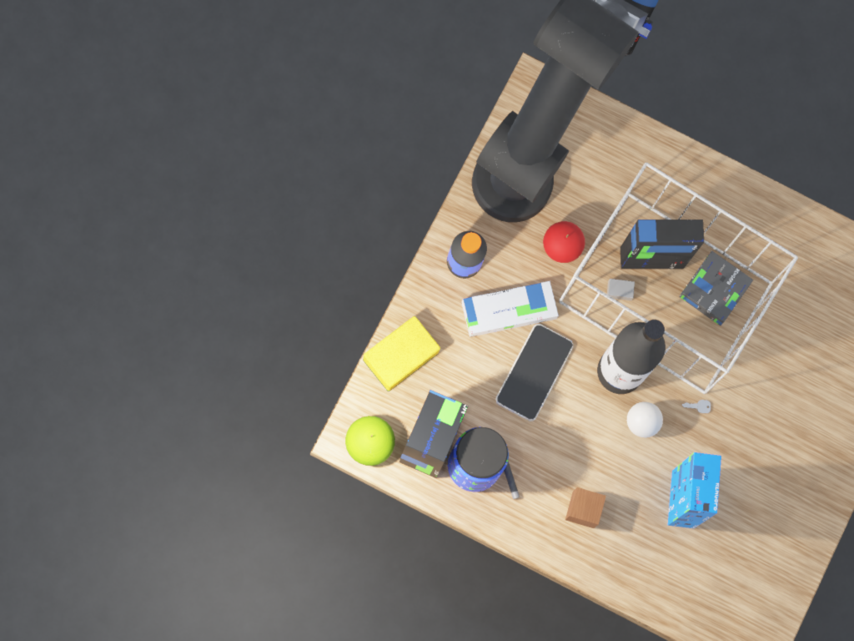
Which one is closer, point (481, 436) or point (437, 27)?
point (481, 436)

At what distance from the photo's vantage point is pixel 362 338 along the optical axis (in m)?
4.100

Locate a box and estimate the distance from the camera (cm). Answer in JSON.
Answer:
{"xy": [509, 309], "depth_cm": 340.1}

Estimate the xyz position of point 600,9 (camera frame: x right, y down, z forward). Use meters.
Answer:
(0.246, -0.442, 3.023)

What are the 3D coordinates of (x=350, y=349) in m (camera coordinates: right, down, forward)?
(-0.147, 0.055, 4.093)

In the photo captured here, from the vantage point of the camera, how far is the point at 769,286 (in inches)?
136.40

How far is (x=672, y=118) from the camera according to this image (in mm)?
4252

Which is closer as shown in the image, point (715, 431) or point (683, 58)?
point (715, 431)

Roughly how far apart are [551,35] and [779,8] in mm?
1434

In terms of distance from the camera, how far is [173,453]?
4.020 meters

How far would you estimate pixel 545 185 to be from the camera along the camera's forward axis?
10.961 feet

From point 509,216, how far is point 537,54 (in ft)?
2.994

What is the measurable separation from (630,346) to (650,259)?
0.247m

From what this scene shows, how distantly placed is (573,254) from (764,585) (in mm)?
604

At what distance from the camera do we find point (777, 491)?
339.3cm

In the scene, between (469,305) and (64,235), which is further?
(64,235)

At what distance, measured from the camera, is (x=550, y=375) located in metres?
3.399

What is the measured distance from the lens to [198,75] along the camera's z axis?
419.5 cm
